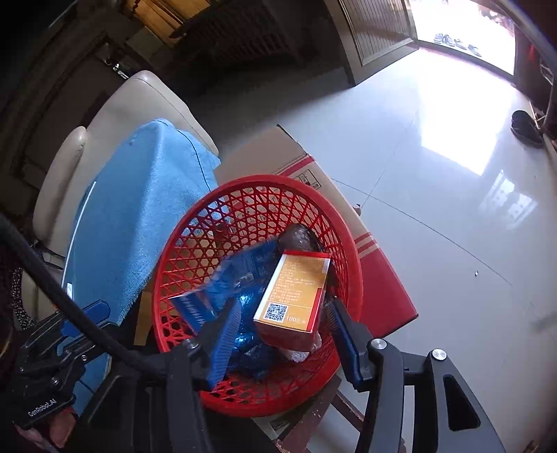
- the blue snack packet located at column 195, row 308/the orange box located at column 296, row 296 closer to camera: the orange box
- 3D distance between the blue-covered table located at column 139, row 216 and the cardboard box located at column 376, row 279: 0.318 metres
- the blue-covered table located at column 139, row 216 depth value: 0.225 metres
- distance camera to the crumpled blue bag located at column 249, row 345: 0.204 metres
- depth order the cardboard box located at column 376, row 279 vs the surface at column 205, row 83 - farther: the surface at column 205, row 83
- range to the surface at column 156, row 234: 0.234 metres
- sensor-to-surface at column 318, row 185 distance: 0.349 metres
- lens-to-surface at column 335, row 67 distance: 1.159 metres
